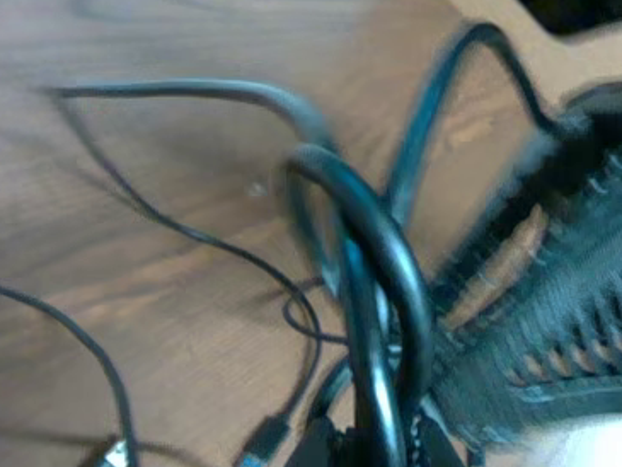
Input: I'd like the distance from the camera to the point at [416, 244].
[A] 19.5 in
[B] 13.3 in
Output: A
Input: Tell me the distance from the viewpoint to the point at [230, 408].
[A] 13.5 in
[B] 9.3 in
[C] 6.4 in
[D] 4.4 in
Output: A
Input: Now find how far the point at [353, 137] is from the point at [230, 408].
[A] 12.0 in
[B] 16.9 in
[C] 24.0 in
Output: A
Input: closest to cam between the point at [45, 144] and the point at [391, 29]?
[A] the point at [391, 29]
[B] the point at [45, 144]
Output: B
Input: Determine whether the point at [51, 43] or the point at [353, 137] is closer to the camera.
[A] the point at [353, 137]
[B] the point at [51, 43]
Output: B
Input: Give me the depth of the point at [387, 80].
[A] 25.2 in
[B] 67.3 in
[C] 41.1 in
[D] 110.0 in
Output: A
